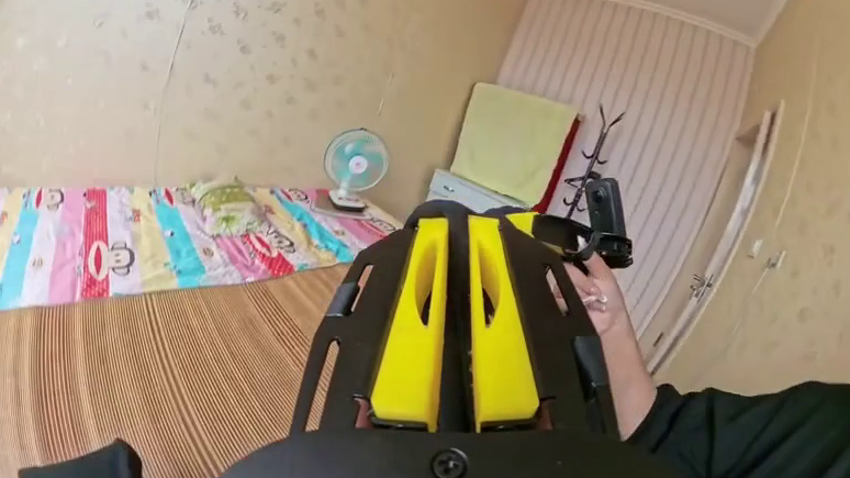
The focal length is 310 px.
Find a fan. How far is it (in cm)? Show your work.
Position in the image: (355, 159)
Edges: (325, 170), (386, 170)
Apparent size = 386 − 325 = 61 px
Actual size ≈ 46.8 cm
Distance = focal length × actual size / apparent size = 310 × 46.8 / 61 = 237.8 cm
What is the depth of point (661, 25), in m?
2.704
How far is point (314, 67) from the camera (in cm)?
193.8
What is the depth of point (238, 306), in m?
0.977
